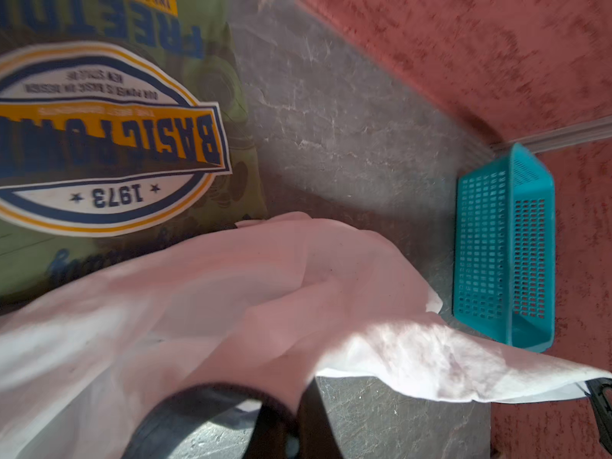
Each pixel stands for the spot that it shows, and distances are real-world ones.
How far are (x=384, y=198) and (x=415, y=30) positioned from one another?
0.237 metres

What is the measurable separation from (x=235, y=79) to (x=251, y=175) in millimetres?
86

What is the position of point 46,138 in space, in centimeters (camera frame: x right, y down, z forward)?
(-17.6, -5.7, 16.4)

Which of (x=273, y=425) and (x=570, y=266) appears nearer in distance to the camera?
(x=273, y=425)

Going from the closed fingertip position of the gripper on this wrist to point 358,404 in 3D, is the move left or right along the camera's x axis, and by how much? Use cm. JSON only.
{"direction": "right", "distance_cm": 8.1}

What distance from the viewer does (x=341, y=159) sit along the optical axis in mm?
371

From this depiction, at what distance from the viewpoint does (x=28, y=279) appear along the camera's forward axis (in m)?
0.155

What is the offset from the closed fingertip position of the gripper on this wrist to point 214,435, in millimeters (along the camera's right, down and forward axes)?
(-85, 142, 159)

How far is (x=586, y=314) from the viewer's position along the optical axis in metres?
0.591

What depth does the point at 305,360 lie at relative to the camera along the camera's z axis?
3.70 inches

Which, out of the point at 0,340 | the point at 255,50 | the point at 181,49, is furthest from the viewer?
the point at 255,50

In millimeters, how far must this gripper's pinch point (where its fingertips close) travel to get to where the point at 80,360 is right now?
143

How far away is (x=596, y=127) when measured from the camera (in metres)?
0.593

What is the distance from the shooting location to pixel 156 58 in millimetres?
203

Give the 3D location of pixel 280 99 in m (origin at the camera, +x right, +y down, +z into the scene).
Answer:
(-0.032, -0.148, 0.311)

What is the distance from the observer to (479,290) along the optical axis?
508 millimetres

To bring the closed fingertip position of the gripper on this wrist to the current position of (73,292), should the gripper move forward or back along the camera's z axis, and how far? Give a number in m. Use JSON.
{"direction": "forward", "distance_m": 0.058}

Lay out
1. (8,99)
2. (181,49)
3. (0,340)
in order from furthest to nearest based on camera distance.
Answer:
(181,49), (8,99), (0,340)

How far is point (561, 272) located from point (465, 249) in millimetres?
288

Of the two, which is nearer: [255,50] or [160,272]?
[160,272]

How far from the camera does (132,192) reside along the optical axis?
190 mm

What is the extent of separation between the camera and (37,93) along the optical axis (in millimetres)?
162

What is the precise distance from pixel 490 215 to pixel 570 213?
0.292m

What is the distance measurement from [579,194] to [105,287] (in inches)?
34.79

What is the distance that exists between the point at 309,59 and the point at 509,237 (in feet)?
1.398

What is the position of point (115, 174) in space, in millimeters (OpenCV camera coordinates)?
(-144, -38, 186)

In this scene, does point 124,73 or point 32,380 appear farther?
point 124,73
